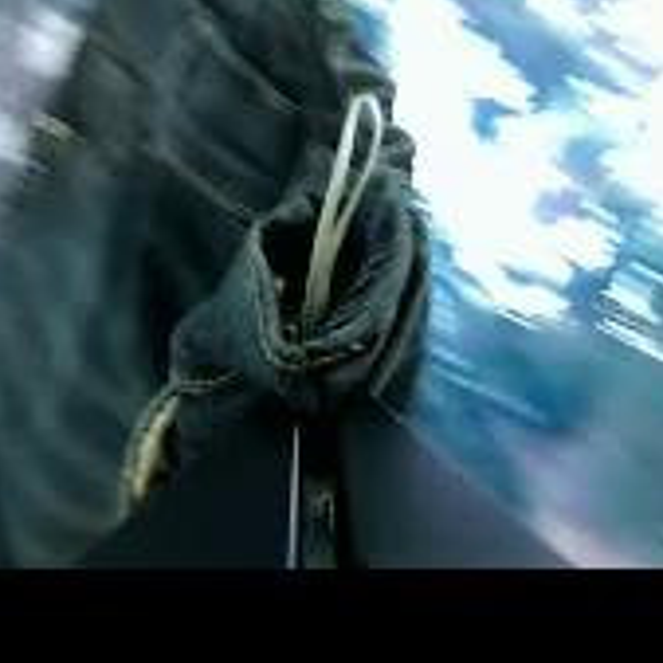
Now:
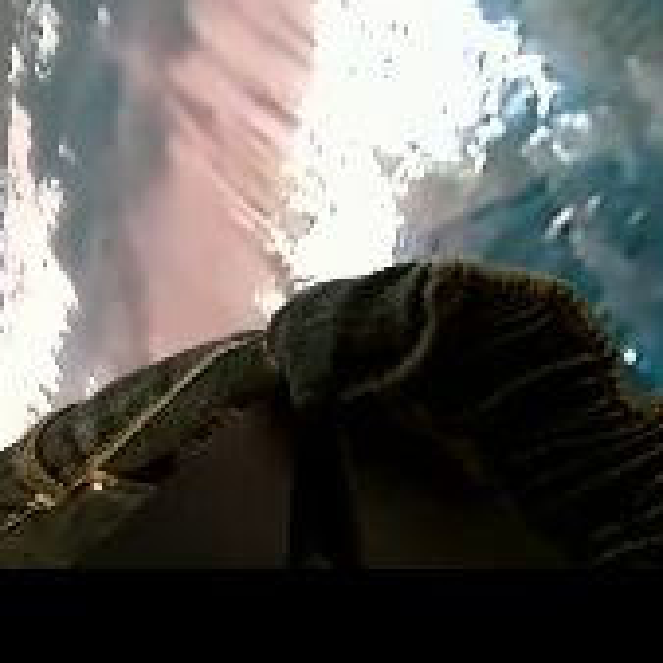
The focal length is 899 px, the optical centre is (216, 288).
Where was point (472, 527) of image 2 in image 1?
on the gripper
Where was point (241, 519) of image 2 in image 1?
on the gripper
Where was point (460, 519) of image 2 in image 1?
on the gripper
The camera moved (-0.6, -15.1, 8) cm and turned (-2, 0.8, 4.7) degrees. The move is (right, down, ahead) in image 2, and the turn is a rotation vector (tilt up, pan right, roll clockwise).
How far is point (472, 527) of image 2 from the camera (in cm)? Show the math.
Same point in image 1: it moves with the camera, so can't triangulate
Depth ≈ 10.5 cm
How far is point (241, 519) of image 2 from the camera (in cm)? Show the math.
Same point in image 1: it moves with the camera, so can't triangulate
Depth ≈ 10.7 cm
